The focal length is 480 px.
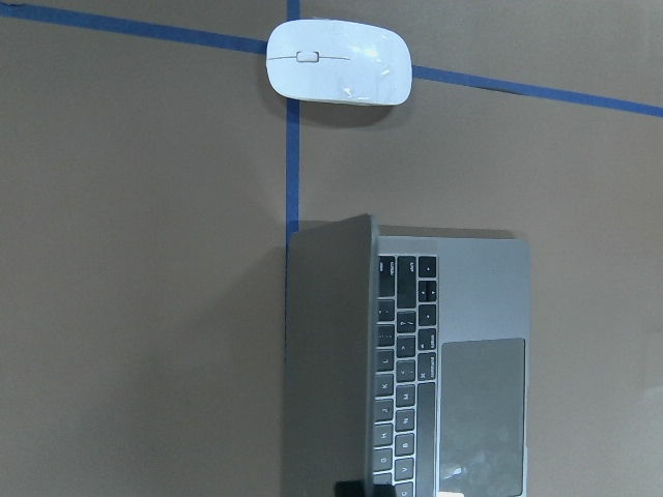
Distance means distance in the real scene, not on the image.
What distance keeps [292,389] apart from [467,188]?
0.216m

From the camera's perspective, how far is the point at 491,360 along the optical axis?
0.393 m

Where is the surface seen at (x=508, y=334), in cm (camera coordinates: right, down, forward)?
(14.7, 7.0, 40.2)

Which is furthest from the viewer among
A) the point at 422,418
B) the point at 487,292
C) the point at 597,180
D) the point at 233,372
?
the point at 597,180

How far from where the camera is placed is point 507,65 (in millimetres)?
417

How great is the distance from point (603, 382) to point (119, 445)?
0.419 m

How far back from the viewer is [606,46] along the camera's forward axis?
0.456 m

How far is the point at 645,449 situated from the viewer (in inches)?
18.58

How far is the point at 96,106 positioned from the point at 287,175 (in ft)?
0.430

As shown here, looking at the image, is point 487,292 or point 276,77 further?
point 487,292

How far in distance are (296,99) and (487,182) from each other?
0.578ft

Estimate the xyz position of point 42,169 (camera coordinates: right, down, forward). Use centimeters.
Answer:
(-17.8, -5.0, 29.6)

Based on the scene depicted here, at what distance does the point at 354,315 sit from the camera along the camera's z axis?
0.792 ft

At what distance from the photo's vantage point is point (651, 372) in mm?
475

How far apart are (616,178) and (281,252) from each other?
337mm

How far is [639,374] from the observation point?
469 millimetres

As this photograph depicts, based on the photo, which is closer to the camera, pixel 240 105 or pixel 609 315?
pixel 240 105

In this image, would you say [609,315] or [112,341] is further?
[609,315]

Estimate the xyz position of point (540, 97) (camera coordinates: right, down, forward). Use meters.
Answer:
(0.186, -0.136, 0.429)

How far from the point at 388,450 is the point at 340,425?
0.131 metres

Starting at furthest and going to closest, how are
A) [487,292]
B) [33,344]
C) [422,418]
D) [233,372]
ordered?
[487,292] > [422,418] > [233,372] > [33,344]

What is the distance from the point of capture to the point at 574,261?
441 mm

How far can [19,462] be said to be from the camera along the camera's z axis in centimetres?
29.0
